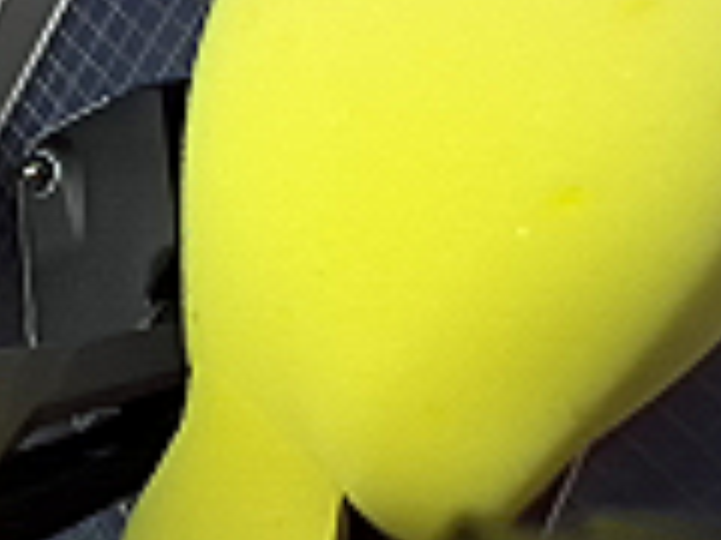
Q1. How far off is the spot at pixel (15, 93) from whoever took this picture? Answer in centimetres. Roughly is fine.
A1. Approx. 96cm

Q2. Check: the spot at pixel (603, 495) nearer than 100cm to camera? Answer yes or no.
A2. Yes

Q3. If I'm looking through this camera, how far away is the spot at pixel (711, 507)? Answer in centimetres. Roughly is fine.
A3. Approx. 61cm

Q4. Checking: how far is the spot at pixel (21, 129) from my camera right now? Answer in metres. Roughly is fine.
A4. Approx. 0.98m

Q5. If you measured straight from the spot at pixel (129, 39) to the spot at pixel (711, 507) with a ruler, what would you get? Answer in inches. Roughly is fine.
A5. Approx. 42in

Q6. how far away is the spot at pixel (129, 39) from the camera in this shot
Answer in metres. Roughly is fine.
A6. Approx. 0.89m

